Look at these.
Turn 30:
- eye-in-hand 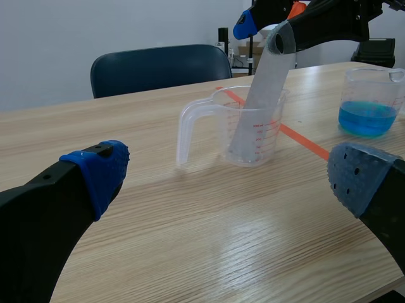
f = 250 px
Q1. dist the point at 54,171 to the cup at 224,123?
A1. ~22.7 cm

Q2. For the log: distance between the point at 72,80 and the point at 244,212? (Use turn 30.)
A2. I get 133.4 cm.

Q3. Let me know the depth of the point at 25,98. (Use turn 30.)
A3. I'd say 118.7 cm.

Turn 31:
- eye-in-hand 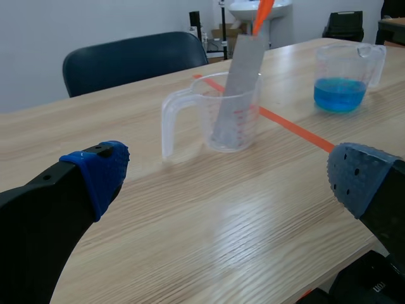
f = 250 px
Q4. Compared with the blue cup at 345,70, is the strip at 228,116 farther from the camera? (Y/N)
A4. N

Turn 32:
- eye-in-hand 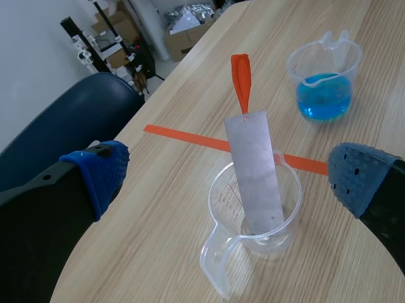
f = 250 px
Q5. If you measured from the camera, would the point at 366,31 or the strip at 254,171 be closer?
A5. The strip at 254,171, I think.

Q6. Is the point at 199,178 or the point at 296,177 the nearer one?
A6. The point at 296,177 is nearer.

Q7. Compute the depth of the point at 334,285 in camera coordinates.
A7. Close to 24.6 cm.

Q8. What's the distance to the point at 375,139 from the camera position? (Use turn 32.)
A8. About 32.7 cm from the camera.

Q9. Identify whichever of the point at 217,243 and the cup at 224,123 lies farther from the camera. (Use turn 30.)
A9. The more distant is the cup at 224,123.

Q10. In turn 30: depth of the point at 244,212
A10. That's 25.5 cm.

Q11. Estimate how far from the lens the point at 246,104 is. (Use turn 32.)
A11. Approximately 24.9 cm.

